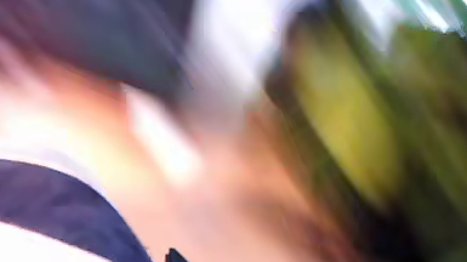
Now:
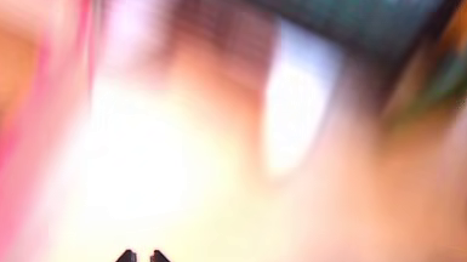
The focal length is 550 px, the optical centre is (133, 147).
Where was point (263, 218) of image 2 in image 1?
[155, 200]
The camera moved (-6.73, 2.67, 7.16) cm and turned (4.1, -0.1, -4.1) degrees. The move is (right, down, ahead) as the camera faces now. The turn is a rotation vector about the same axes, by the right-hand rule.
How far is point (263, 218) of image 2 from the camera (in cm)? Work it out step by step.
Match in image 1: (155, 200)
Lens distortion: small
With the camera's turn undone = (155, 200) rotated by (-4.1, 0.1, 4.1) degrees = (151, 242)
Parallax in x = 151 - 263 = -112 px
Pixels from centre = 151 - 133 = 18 px
Depth = (focal length * move right - pixels from centre * move ahead) / parallax = (550 * (-6.73) - 18 * 7.16) / (-112) = (-3701.5 - 128.88) / (-112) = -3830.38 / (-112) = 34.2 cm
